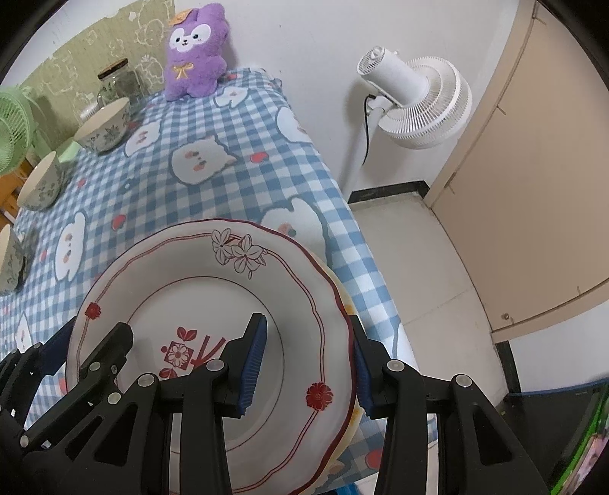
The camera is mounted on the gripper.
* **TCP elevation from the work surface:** 5.6 cm.
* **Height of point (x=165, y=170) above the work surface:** 0.0 cm.
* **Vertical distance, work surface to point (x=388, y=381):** 10.8 cm.
